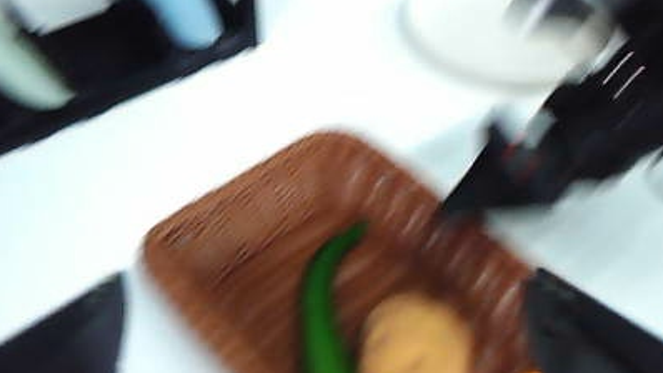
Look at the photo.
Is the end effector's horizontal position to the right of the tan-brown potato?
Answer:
no
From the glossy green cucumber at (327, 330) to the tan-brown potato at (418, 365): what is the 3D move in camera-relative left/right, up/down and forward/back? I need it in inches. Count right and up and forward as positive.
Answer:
2.1, -0.3, -2.1
